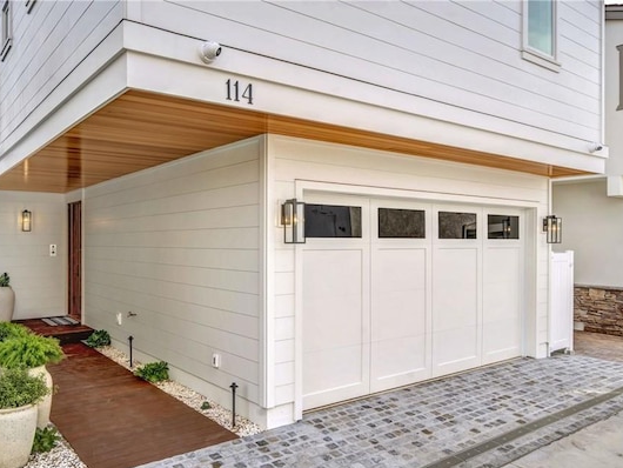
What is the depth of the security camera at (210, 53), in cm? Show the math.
Edge pixels: (199, 52), (221, 52)
Real span ≈ 15.2 cm
Span in pixels = 221 − 199 = 22 px
Focal length ≈ 460 px
Distance = focal length × real span / span in pixels = 460 × 15.2 / 22 = 317.8 cm
